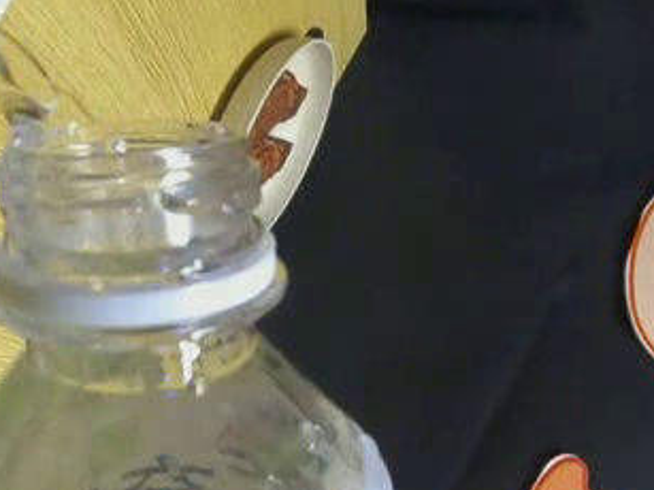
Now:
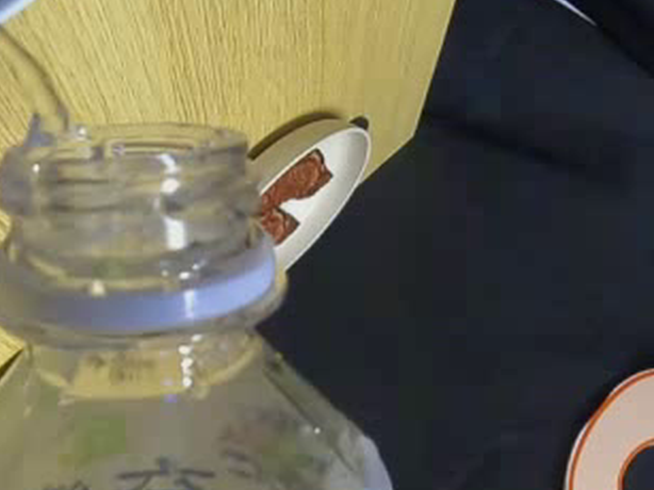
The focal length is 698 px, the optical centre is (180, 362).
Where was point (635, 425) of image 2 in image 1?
out of view
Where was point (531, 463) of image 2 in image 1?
[591, 305]
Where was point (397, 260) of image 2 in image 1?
[394, 154]
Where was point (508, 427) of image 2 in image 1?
[557, 275]
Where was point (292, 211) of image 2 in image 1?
[282, 135]
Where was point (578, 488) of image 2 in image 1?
[644, 318]
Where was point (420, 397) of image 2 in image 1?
[468, 277]
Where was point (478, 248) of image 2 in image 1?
[466, 120]
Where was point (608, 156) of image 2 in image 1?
out of view
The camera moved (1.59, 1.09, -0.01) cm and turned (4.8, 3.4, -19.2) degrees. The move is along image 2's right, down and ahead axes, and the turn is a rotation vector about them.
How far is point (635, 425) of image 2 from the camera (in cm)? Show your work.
Match in image 1: out of view, so can't triangulate
Estimated depth ≈ 65.6 cm
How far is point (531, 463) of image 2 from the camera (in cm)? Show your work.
Match in image 1: (591, 305)
Lens distortion: too large to triangulate
Estimated depth ≈ 65.6 cm
